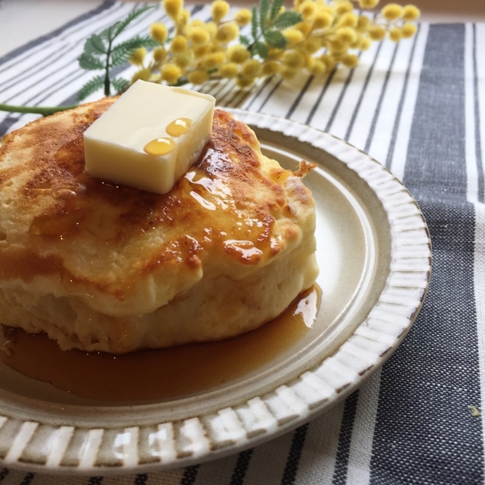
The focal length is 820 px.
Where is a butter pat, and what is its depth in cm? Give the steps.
Position in the image: (149, 137)
Endpoints: (85, 168), (214, 103)
Apparent size = sqrt((214 - 85)**2 + (168 - 103)**2) = 144 px
Physical size ~ 4.0 cm
Distance = focal length * physical size / apparent size = 820 * 4.0 / 144 = 22.8 cm
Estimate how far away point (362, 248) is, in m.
0.258
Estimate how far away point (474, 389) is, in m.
0.228
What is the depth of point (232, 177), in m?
0.236
